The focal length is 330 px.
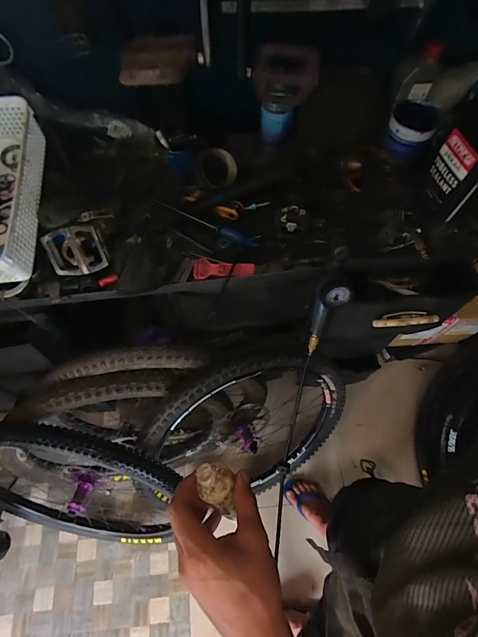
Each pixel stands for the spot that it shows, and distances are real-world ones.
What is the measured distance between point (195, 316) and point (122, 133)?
456mm

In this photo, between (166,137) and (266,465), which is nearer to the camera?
(166,137)

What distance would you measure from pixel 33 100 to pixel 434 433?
1526mm

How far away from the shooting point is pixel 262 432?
1107 mm

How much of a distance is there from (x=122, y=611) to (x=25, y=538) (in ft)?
1.43

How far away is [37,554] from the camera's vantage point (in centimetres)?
119.8

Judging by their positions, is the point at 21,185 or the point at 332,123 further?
the point at 332,123

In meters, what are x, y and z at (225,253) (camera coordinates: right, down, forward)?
(-0.029, -0.134, 0.688)

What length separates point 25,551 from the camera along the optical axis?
1.20 metres

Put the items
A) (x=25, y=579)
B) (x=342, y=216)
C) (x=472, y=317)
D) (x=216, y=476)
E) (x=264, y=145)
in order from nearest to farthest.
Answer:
(x=216, y=476), (x=342, y=216), (x=264, y=145), (x=472, y=317), (x=25, y=579)

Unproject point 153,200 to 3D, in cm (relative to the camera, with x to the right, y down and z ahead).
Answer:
(-17.4, -24.1, 68.4)

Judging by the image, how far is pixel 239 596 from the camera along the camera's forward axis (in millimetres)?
273

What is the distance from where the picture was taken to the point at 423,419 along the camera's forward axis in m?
1.25

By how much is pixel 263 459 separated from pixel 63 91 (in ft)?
3.90

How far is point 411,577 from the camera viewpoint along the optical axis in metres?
0.30

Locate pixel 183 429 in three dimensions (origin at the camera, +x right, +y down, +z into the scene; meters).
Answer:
(-0.215, 0.428, 1.294)

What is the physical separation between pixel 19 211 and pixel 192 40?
0.37 metres

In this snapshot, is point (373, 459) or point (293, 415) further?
point (373, 459)

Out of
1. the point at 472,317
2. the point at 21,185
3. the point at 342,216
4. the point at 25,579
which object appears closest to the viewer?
the point at 21,185

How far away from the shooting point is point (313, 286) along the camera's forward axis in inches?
28.47

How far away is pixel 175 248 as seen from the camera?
68.9 centimetres

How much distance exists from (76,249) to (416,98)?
2.558 feet

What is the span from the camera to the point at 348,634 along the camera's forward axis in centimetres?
43.5
